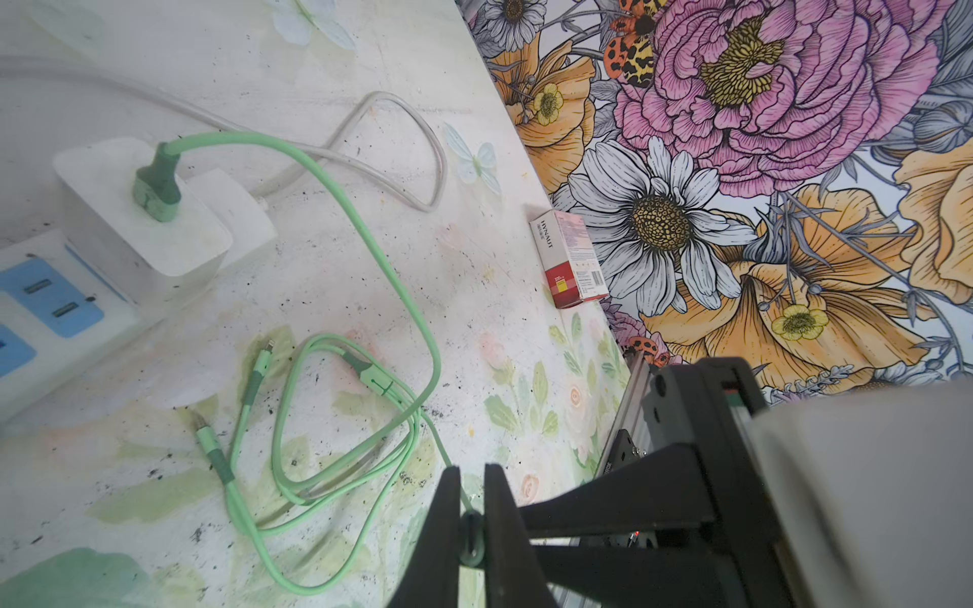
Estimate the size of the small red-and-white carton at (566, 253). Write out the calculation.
Actual span ≈ 13.3 cm
Endpoints: (552, 209), (582, 301)
Span in the image = sqrt((582 - 552)^2 + (301 - 209)^2) = 97 px
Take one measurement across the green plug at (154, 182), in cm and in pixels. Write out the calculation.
Actual span ≈ 1.5 cm
Endpoints: (135, 182), (175, 182)
Span in the image = 175 - 135 = 40 px
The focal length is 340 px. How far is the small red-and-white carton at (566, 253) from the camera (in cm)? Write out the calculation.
Depth = focal length * actual span / span in the image = 340 * 13.3 / 97 = 46.6 cm
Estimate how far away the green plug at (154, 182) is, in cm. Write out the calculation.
Depth = focal length * actual span / span in the image = 340 * 1.5 / 40 = 12.8 cm
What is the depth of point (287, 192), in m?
0.265
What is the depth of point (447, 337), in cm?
33.8
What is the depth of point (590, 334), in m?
0.559
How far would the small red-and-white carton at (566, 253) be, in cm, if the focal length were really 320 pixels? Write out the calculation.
Depth = focal length * actual span / span in the image = 320 * 13.3 / 97 = 43.9 cm
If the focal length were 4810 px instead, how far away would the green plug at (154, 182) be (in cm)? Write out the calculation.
Depth = focal length * actual span / span in the image = 4810 * 1.5 / 40 = 180.4 cm
